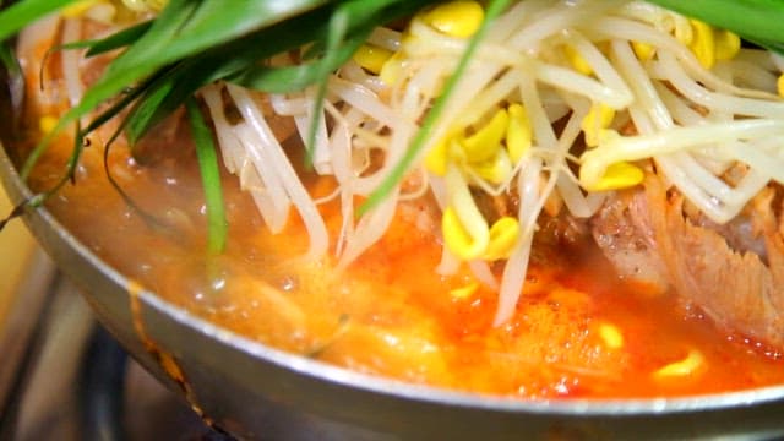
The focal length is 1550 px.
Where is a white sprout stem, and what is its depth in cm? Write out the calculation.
Pixel: (284, 173)
Opposite edges: (235, 86), (326, 251)
Apparent size = √((326 - 235)² + (251 - 86)²) = 188 px
Actual size ≈ 3.9 cm
Distance = focal length × actual size / apparent size = 1550 × 3.9 / 188 = 32.2 cm
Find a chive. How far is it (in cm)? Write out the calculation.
Pixel: (208, 178)
Opposite edges: (192, 97), (221, 251)
Apparent size = √((221 - 192)² + (251 - 97)²) = 157 px
Actual size ≈ 3.2 cm
Distance = focal length × actual size / apparent size = 1550 × 3.2 / 157 = 31.6 cm
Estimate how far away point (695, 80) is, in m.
0.31
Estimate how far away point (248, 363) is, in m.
0.28
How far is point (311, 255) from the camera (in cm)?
32.1
